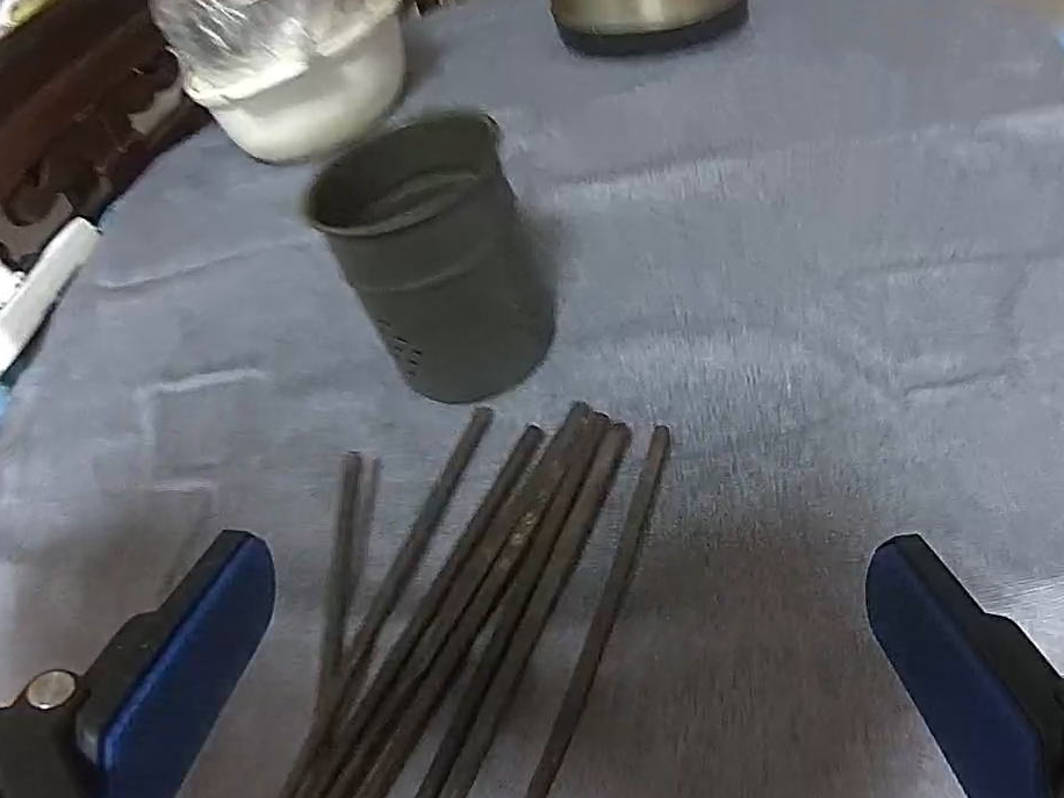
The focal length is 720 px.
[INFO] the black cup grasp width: 7.2 cm
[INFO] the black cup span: 12.1 cm
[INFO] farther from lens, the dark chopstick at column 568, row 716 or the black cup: the black cup
